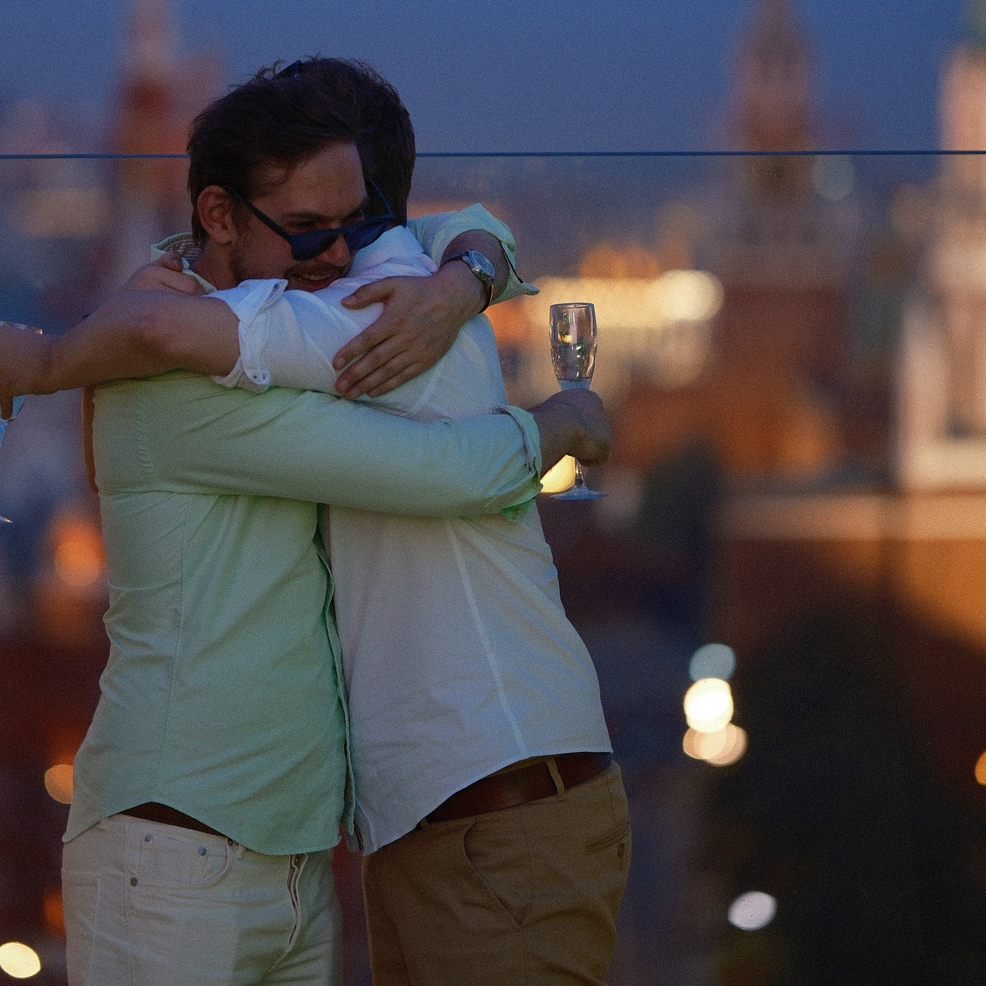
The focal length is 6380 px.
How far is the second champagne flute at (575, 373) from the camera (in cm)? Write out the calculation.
Edges: (573, 302), (579, 500)
Physical size ≈ 21.3 cm
Apparent size = √((579 − 573)² + (500 − 302)²) = 198 px
Depth = focal length × physical size ÷ apparent size = 6380 × 21.3 ÷ 198 = 686.3 cm
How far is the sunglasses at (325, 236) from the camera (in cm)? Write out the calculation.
Edges: (247, 207), (397, 219)
Physical size ≈ 16.2 cm
Apparent size = √((397 − 247)² + (219 − 207)²) = 150 px
Depth = focal length × physical size ÷ apparent size = 6380 × 16.2 ÷ 150 = 689.0 cm
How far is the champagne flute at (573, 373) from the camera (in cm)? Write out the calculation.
Edges: (572, 302), (580, 499)
Physical size ≈ 21.2 cm
Apparent size = √((580 − 572)² + (499 − 302)²) = 197 px
Depth = focal length × physical size ÷ apparent size = 6380 × 21.2 ÷ 197 = 686.6 cm
